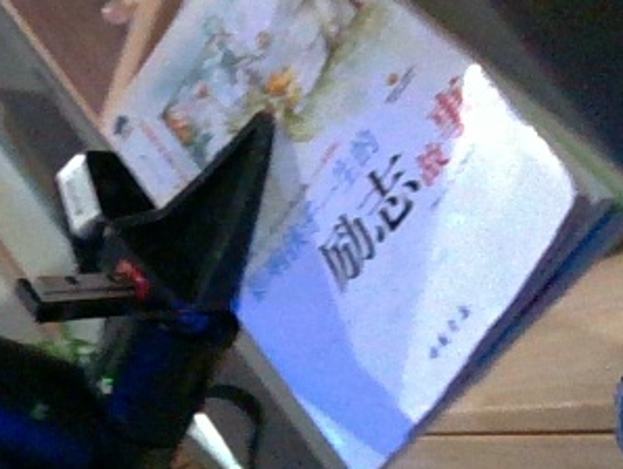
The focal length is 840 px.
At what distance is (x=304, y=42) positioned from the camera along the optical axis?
0.346 meters

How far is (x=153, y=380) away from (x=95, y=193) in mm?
104

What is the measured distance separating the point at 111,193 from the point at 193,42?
91mm

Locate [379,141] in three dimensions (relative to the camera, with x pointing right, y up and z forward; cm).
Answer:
(2.5, 3.6, 32.1)

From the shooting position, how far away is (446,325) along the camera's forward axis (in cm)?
30.1

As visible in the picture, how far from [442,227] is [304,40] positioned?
0.101 metres

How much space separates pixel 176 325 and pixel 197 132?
91 millimetres

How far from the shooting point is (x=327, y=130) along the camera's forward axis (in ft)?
1.113

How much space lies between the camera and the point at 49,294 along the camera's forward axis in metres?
0.344

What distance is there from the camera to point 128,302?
0.371m

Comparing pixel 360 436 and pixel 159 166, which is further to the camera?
pixel 159 166

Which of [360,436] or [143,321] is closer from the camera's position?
[360,436]

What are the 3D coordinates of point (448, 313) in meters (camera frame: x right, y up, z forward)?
(0.047, -0.027, 0.300)

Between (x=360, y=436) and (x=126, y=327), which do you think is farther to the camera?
(x=126, y=327)

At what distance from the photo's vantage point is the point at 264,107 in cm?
36.3

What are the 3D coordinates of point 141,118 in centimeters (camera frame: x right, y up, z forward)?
(-8.8, 6.0, 42.1)

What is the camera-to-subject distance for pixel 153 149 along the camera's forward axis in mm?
415

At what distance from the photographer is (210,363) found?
390mm

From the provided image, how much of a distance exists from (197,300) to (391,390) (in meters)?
0.100

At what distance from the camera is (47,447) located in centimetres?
36.9
